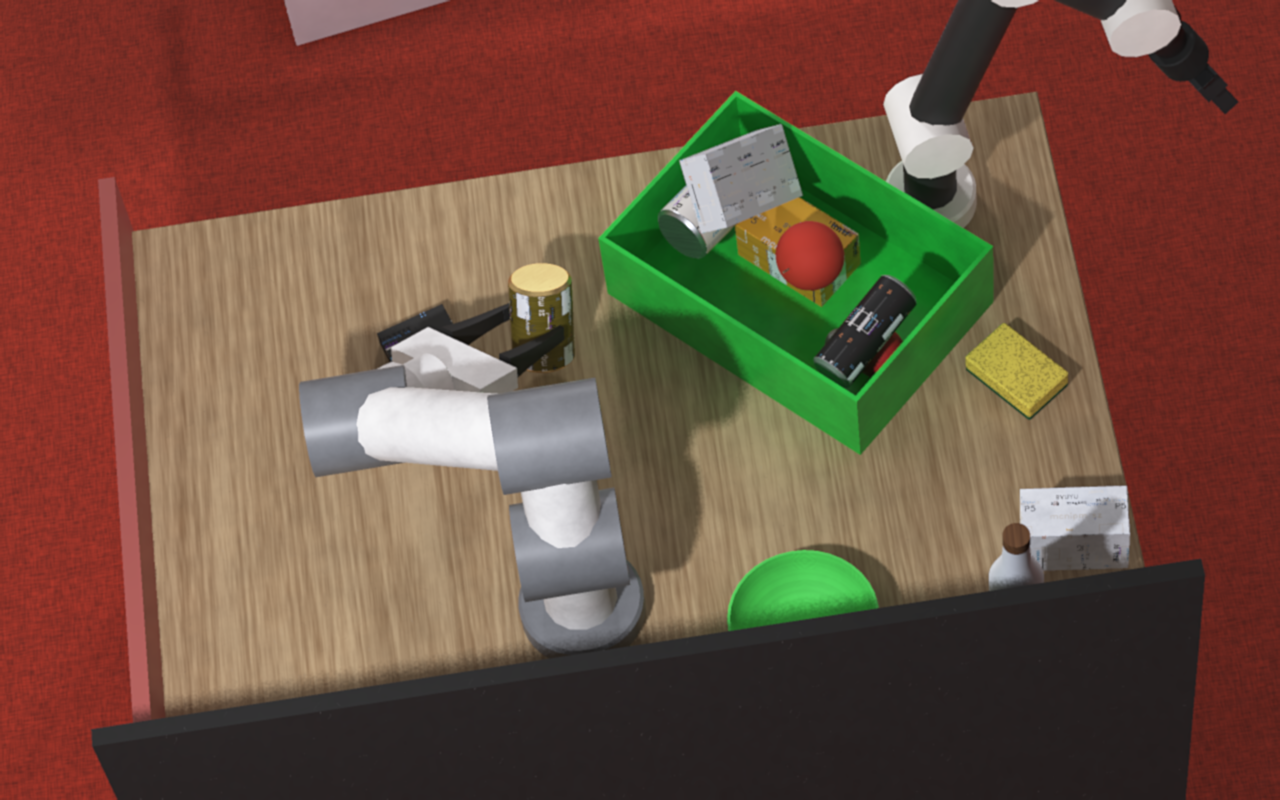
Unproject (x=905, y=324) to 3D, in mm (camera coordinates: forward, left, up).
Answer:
(4499, -314, 89)

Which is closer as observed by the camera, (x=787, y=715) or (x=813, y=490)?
(x=787, y=715)

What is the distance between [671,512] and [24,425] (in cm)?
126.8

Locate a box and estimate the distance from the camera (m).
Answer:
(741,178), 4.409 m

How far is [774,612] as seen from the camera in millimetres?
4312

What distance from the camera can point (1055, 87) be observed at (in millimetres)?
5442

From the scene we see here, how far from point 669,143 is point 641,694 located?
163.6 centimetres

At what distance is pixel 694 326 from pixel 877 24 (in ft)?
3.915

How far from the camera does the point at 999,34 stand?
4.279 m

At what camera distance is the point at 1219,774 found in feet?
15.965

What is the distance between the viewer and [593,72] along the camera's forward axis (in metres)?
5.525

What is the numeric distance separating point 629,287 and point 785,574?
1.384ft

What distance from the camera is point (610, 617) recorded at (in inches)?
169.03

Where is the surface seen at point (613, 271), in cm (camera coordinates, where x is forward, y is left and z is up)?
(450.1, 3.1, 15.2)

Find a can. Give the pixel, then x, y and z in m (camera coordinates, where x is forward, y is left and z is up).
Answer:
[542,311], at (4.406, 0.113, 0.102)

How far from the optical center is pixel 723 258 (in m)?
4.569

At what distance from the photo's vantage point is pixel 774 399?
14.640 ft

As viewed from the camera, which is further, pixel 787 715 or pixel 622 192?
pixel 622 192
